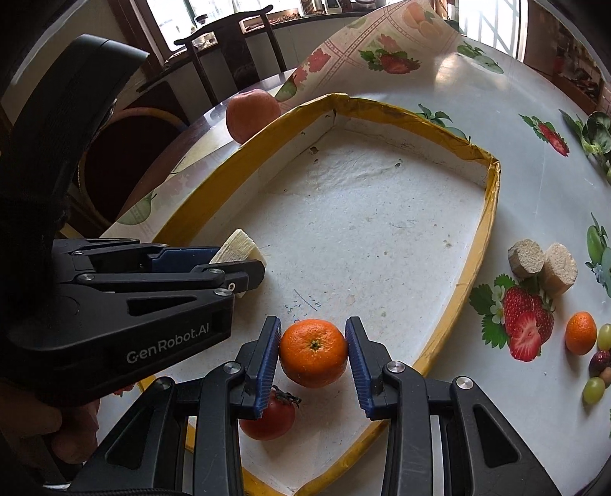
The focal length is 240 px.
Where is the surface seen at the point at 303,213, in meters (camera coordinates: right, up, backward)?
(-0.002, 0.029, -0.193)

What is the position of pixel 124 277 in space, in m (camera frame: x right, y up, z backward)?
(-0.069, -0.010, -0.070)

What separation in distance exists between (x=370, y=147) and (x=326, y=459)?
26.1 centimetres

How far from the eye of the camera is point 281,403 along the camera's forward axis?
0.338 ft

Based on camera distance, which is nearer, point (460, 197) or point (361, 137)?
point (460, 197)

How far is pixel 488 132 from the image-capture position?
184mm

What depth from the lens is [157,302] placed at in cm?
6.3

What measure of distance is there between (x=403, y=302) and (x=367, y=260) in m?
0.04

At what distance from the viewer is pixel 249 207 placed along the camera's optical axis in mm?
207

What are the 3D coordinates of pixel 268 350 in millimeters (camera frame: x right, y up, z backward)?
(-16, -42, -91)

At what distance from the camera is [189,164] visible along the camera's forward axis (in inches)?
13.78

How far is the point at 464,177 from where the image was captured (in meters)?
0.18

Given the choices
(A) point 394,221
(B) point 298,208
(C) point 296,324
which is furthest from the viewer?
(B) point 298,208

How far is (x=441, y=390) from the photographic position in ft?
0.20

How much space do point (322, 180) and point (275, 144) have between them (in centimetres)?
5.5

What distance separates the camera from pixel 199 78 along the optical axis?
0.80 metres

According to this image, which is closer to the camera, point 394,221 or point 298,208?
point 394,221

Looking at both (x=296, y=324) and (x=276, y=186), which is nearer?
(x=296, y=324)

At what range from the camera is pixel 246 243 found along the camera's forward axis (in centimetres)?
15.1

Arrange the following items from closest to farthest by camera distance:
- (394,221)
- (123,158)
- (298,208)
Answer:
(394,221) < (298,208) < (123,158)

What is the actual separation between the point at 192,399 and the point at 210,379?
0.033ft

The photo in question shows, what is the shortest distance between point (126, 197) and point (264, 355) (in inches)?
58.46

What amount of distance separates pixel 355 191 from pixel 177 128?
46.05 inches
